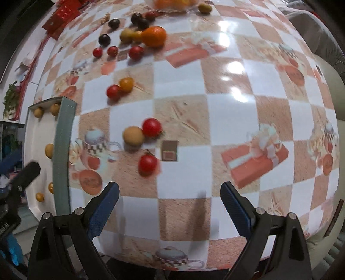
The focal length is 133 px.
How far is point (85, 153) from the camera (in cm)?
17.9
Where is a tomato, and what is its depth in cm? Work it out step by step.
Location: (147, 164)
Endpoints: (138, 162), (158, 166)
Size in the image = √((158 − 138)² + (166 − 162)²) = 20 px
Real size ≈ 2.3 cm
Distance from the camera = focal length × real size / size in the image = 133 × 2.3 / 20 = 15.3 cm
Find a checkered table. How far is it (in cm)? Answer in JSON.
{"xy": [183, 112], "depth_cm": 15.5}
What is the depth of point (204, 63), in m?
0.152
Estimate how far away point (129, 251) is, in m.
0.154
